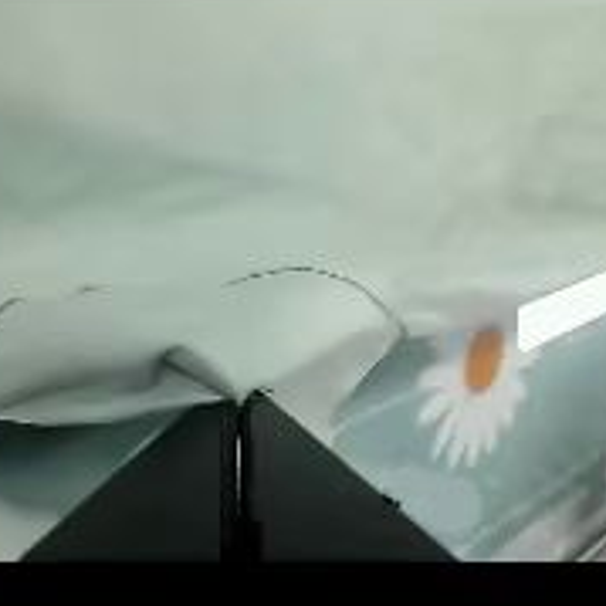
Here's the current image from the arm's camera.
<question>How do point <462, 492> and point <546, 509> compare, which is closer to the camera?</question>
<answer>point <462, 492></answer>
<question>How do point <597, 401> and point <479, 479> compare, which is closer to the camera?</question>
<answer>point <479, 479></answer>
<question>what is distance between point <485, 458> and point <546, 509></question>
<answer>10.5 centimetres</answer>
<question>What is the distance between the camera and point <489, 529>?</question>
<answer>51.5 centimetres</answer>
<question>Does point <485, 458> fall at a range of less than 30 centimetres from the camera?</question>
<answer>nope</answer>
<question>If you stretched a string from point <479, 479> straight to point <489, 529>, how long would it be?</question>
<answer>4.2 centimetres</answer>
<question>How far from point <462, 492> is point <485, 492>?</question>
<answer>2.8 centimetres</answer>
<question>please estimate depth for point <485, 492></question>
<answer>50.4 centimetres</answer>
